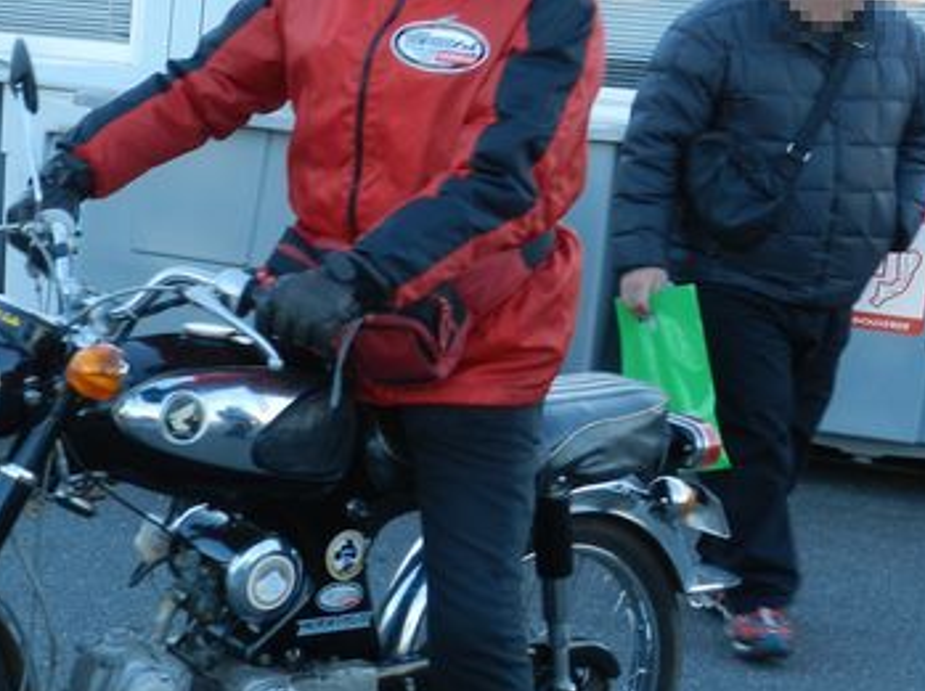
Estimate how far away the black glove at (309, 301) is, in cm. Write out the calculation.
Endpoints: (254, 308), (363, 308)
Actual size ≈ 13.6 cm
Apparent size = 363 - 254 = 109 px
Focal length ≈ 2450 px
Depth = focal length × actual size / apparent size = 2450 × 13.6 / 109 = 305.7 cm
